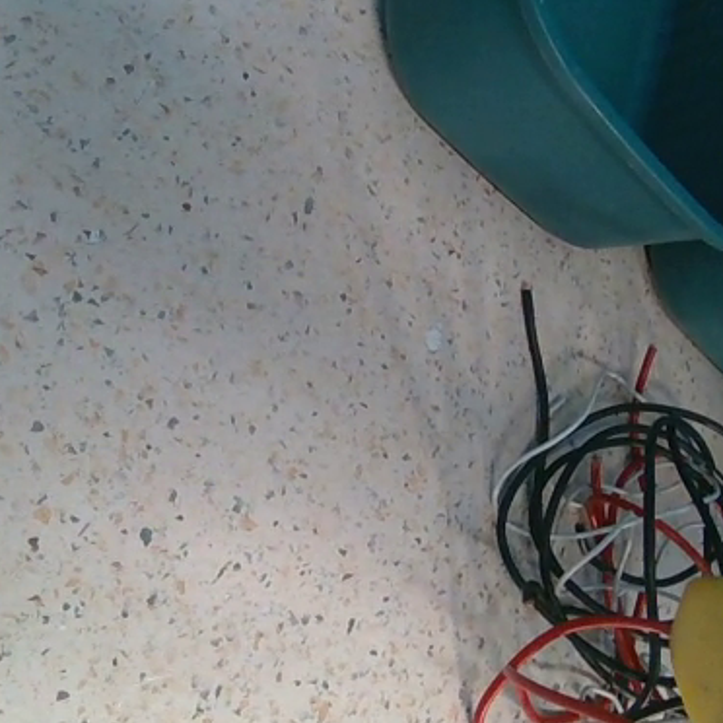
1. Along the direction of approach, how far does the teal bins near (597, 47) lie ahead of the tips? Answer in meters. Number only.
0.277
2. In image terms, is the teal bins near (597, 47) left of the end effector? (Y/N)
N
